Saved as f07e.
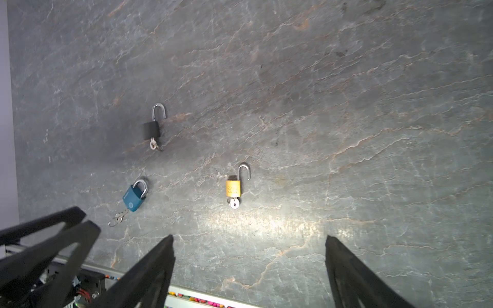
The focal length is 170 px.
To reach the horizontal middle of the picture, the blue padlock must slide right.
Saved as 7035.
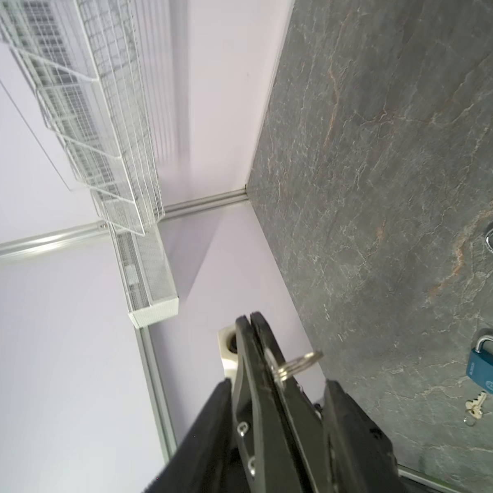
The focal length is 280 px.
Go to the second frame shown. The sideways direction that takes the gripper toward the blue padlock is right.
